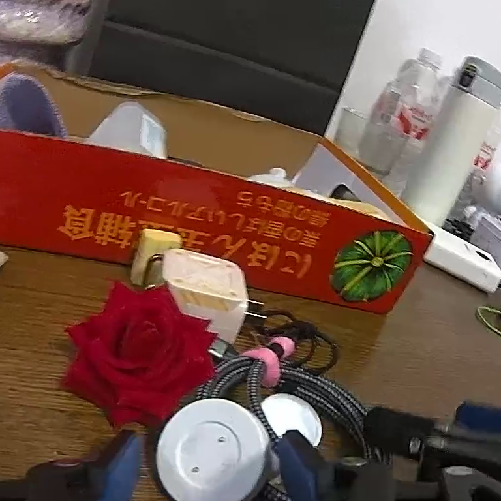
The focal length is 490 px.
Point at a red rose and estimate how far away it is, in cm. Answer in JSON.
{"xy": [141, 359], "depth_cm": 18.6}
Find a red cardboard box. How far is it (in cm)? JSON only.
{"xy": [36, 191], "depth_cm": 24.8}
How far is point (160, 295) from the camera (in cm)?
19.9
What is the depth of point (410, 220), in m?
0.333
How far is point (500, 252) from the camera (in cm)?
50.5
